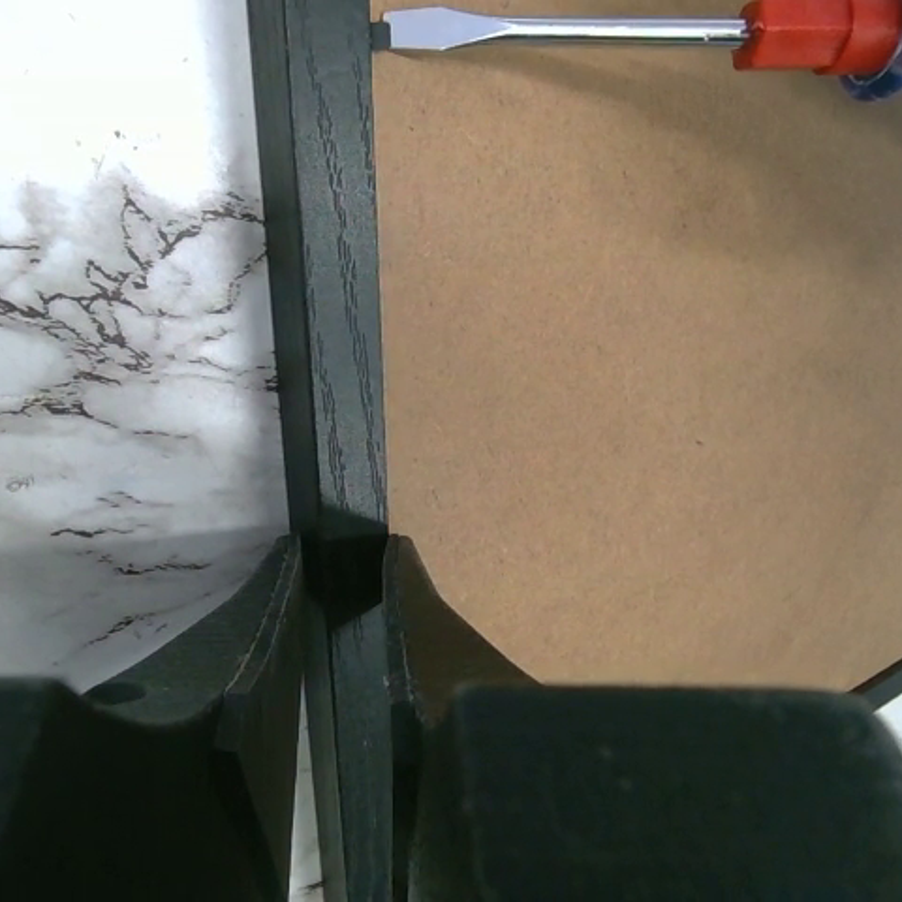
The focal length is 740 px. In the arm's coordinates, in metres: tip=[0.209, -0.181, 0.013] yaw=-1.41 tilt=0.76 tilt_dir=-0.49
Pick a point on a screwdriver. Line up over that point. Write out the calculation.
Screwdriver: pixel (884, 46)
Going straight down, the gripper lands at: (330, 542)
Gap right in the image ≈ 0.074 m
Gap up in the image ≈ 0.091 m
Image right, in the arm's axes = (cos(yaw), sin(yaw)) = (cos(-1.41), sin(-1.41)) = (0.160, -0.987)
Image up, in the arm's axes = (-sin(yaw), cos(yaw)) = (0.987, 0.160)
Move = gap right × image right + gap up × image up = 0.074 × (0.160, -0.987) + 0.091 × (0.987, 0.160) = (0.102, -0.058) m
Target = tip + move = (0.209, -0.181) + (0.102, -0.058) = (0.311, -0.239) m
Length of the move = √(0.102² + (-0.058)²) = 0.117 m
Already lined up (within 0.02 m)? 0.117 ≥ 0.02, so no
